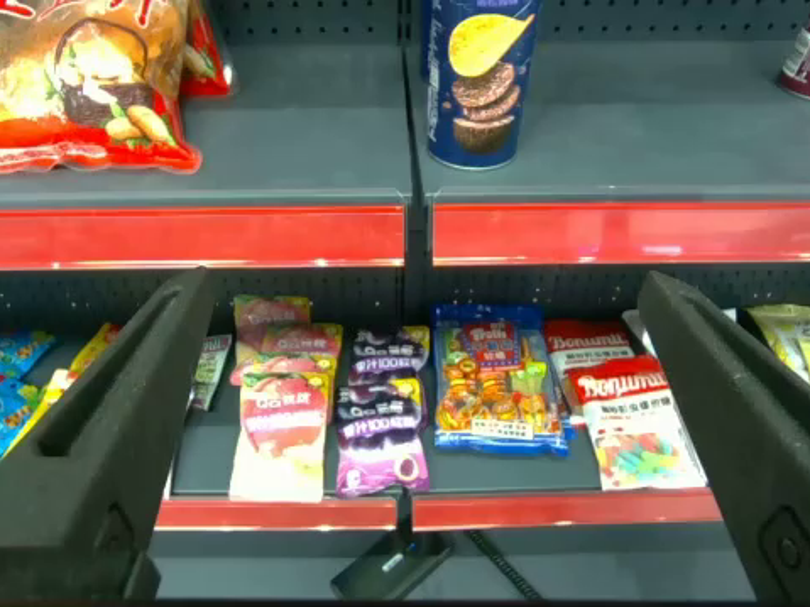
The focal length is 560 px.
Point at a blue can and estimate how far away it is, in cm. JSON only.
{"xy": [481, 31], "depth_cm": 33.0}
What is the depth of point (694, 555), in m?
1.01
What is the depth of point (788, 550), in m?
0.08
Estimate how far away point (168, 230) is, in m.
0.37
